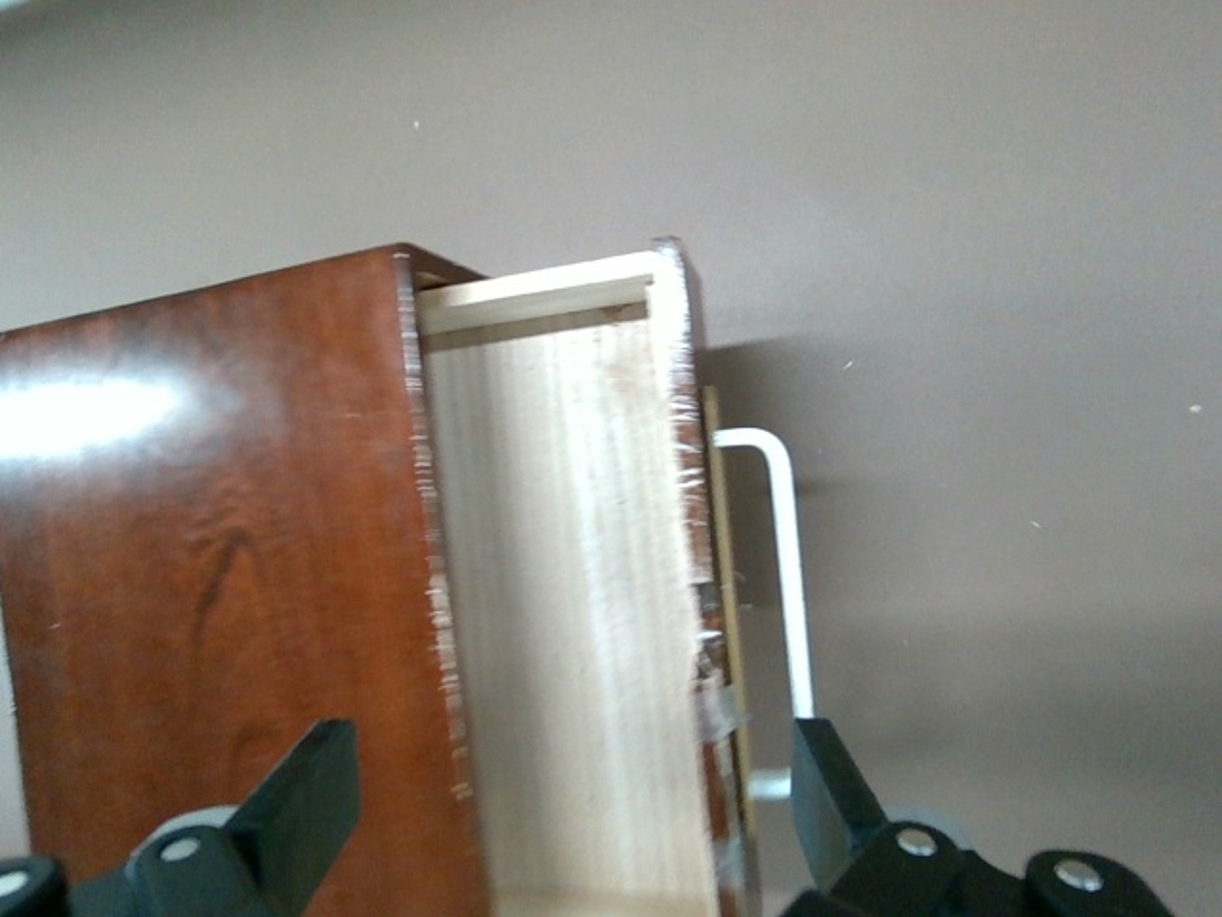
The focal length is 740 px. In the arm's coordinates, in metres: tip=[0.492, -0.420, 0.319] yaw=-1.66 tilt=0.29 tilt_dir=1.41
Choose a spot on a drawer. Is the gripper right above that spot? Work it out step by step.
Drawer: pixel (562, 591)
Going straight down, the gripper lands at: (749, 527)
Gap right in the picture: about -0.068 m
Gap up in the picture: about -0.008 m
Picture right, in the arm's axes = (cos(yaw), sin(yaw)) = (cos(-1.66), sin(-1.66)) = (-0.089, -0.996)
Picture up, in the arm's axes = (-sin(yaw), cos(yaw)) = (0.996, -0.089)
Move = gap right * picture right + gap up * picture up = -0.068 * (-0.089, -0.996) + (-0.008) * (0.996, -0.089) = (-0.002, 0.068) m
Goal = tip + move = (0.492, -0.420) + (-0.002, 0.068) = (0.490, -0.352) m
Distance to move = sqrt((-0.002)^2 + 0.068^2) = 0.068 m
Lined up (within 0.02 m)? 0.068 >= 0.02, so no
